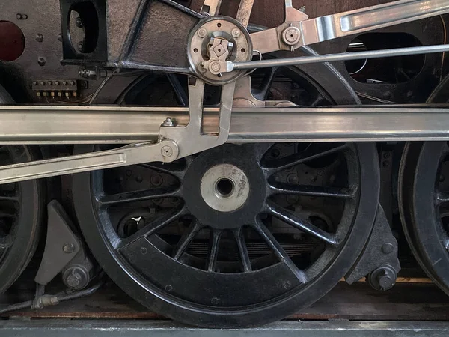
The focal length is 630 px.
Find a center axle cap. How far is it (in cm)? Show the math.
Position in the image: (224, 187)
Opposite edges: (201, 181), (248, 194)
Size in the image = √((248 - 201)² + (194 - 181)²) = 49 px
Real size ≈ 27.4 cm
Distance from the camera = focal length · real size / size in the image = 630 · 27.4 / 49 = 352.3 cm
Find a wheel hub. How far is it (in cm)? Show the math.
Position in the image: (225, 187)
Opposite edges: (206, 225), (247, 145)
Size in the image = √((247 - 206)² + (225 - 145)²) = 90 px
Real size ≈ 50.1 cm
Distance from the camera = focal length · real size / size in the image = 630 · 50.1 / 90 = 350.7 cm
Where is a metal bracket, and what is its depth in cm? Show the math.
Position in the image: (63, 252)
Opposite edges: (52, 201), (71, 288)
Size in the image = √((71 - 52)² + (288 - 201)²) = 89 px
Real size ≈ 51.8 cm
Distance from the camera = focal length · real size / size in the image = 630 · 51.8 / 89 = 366.7 cm
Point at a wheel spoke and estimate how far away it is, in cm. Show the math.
Position in the image: (311, 190)
Opposite edges: (269, 187), (355, 194)
Size in the image = √((355 - 269)² + (194 - 187)²) = 86 px
Real size ≈ 48.3 cm
Distance from the camera = focal length · real size / size in the image = 630 · 48.3 / 86 = 353.8 cm
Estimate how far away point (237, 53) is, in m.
3.069
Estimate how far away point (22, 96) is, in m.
3.638
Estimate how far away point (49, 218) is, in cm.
361.0
